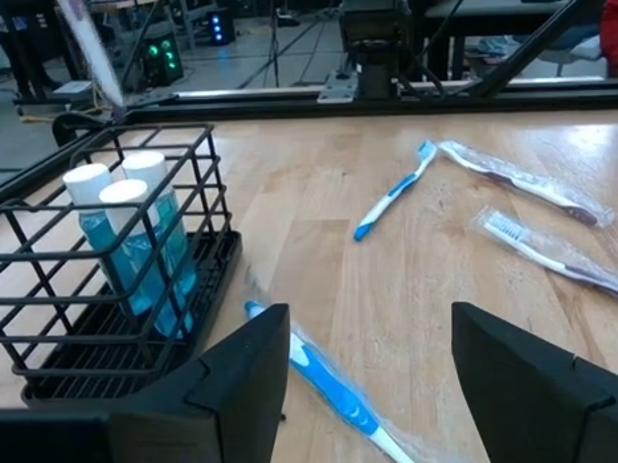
Operator: Is the blue-and-white toothbrush @ [425, 154] less than 20 cm away from the gripper tips or not?
Robot: No
Operator: How far is the blue bottle @ [88, 179] from the fingertips, broken down into sideways, up-down and forward-back? In centimetres, please. Count right and down and forward as positive.
Robot: [-13.5, -1.1, 12.1]
